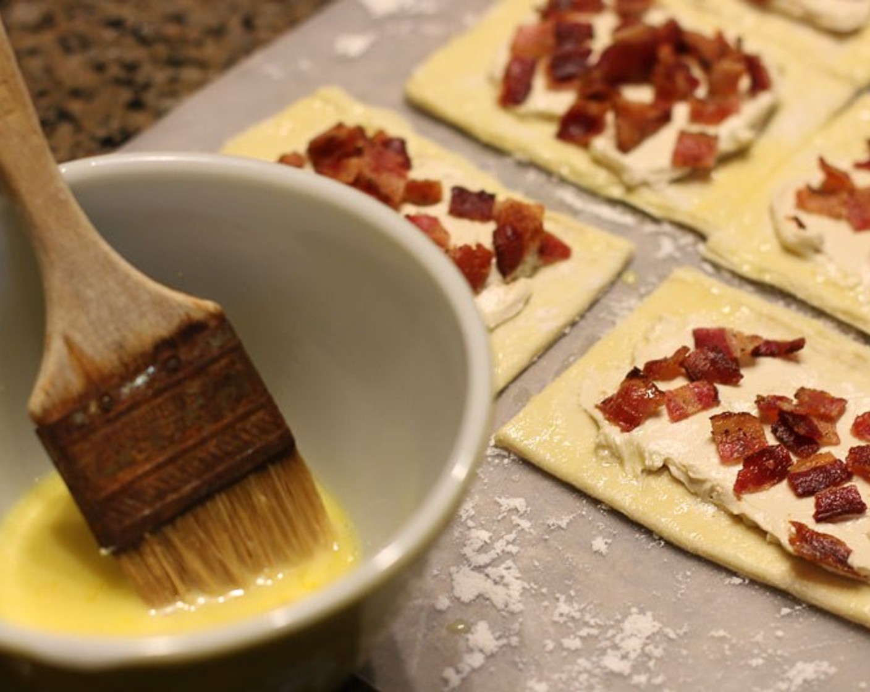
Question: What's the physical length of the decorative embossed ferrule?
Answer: 3.9 centimetres

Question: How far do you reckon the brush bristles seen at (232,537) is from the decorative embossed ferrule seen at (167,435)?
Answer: 2.2 centimetres

